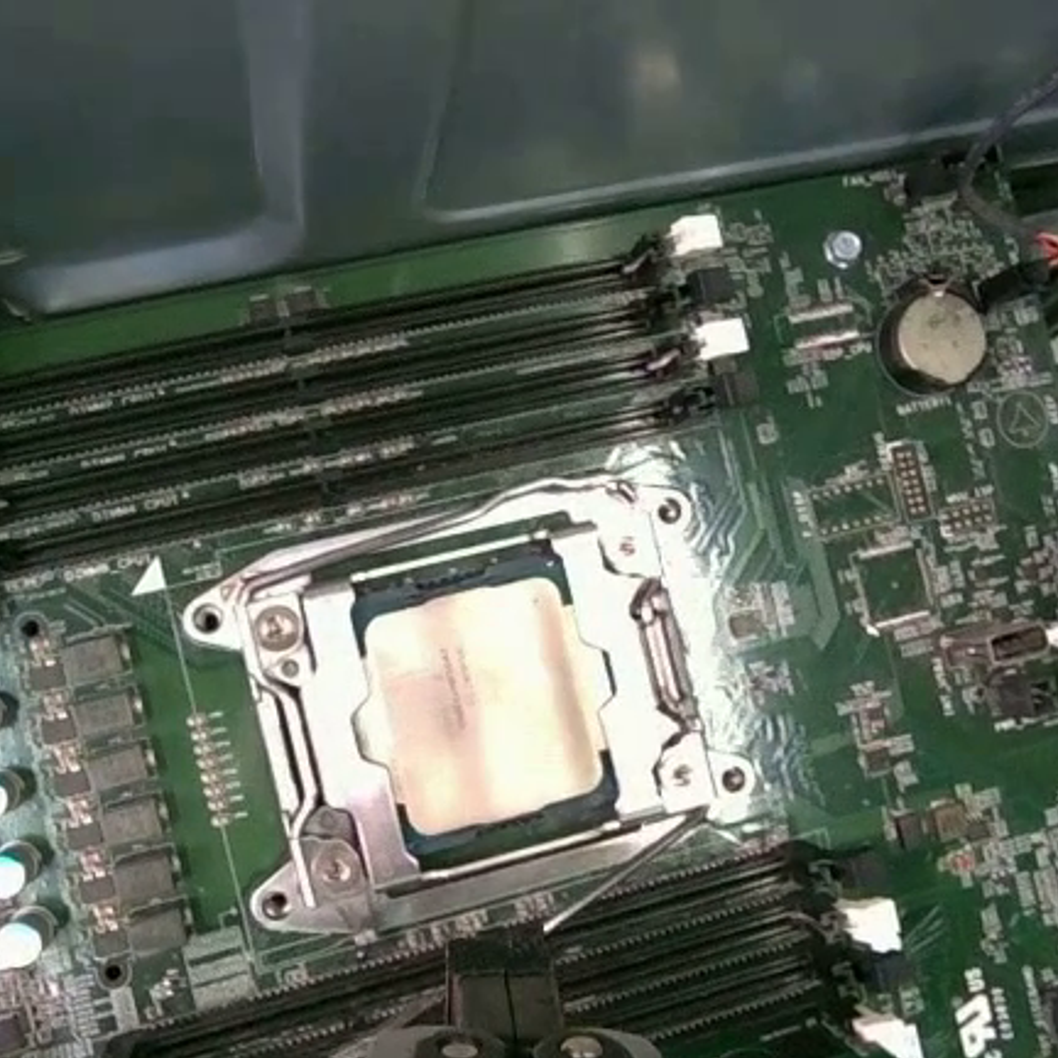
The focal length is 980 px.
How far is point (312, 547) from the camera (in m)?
0.19
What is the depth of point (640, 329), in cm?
19.4
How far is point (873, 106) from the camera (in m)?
0.18
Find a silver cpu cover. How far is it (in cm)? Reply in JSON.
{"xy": [486, 704], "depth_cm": 18.4}
